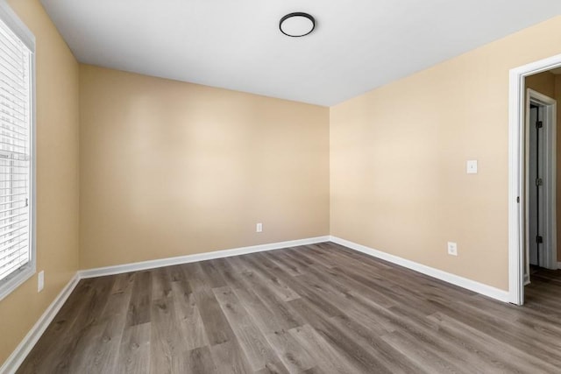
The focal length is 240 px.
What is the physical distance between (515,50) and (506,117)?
0.58 meters

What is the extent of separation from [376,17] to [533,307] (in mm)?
2726

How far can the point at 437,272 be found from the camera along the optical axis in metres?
2.66

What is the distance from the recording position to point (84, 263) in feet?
8.84

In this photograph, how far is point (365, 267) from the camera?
299 cm

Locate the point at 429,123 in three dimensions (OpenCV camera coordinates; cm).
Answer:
(170, -72, 276)

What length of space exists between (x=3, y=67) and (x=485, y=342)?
3371mm

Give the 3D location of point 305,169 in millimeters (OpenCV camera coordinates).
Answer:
(425, -298, 4102)

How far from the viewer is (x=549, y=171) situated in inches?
113

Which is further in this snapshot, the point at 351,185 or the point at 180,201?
the point at 351,185

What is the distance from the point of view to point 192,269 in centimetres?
297

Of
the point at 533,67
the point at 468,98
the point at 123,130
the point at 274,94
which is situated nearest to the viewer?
the point at 533,67

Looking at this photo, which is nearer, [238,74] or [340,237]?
[238,74]

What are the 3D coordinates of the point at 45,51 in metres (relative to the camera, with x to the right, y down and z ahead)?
(-1.79, -1.03, 1.83)

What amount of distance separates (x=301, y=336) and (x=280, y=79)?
2830 millimetres

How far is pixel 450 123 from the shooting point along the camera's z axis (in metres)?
2.54

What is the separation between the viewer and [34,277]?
162 cm

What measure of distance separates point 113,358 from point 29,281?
75cm

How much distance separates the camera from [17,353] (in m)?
1.41

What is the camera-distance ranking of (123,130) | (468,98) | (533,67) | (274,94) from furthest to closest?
(274,94) → (123,130) → (468,98) → (533,67)

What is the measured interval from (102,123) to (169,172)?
89 centimetres

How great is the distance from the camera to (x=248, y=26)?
2.04 metres

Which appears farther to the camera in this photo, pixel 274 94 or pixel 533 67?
pixel 274 94
